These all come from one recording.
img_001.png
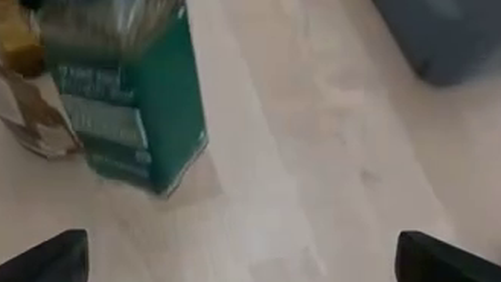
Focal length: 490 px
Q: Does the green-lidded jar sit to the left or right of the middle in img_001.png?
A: left
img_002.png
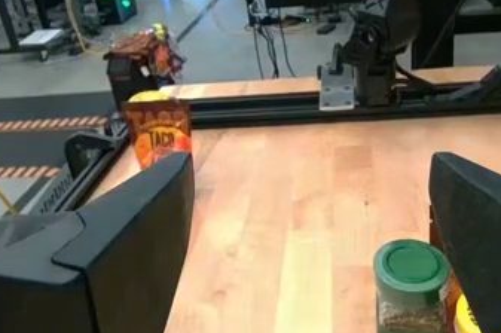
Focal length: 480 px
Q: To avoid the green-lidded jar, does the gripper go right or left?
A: left
